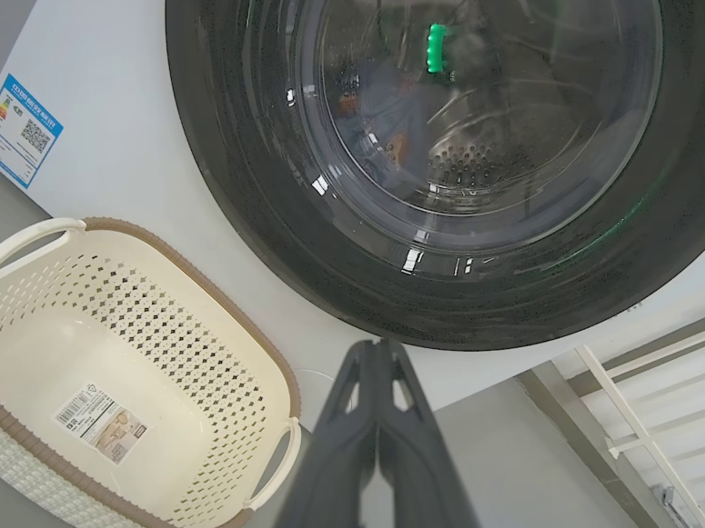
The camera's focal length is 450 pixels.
* **the spot at pixel x=458, y=282 depth:** 42.4 cm
* **the spot at pixel x=327, y=10 depth:** 36.5 cm
* **range to the basket located at x=26, y=449:** 29.0 cm
* **estimated depth of the spot at pixel x=508, y=393:** 130.3 cm
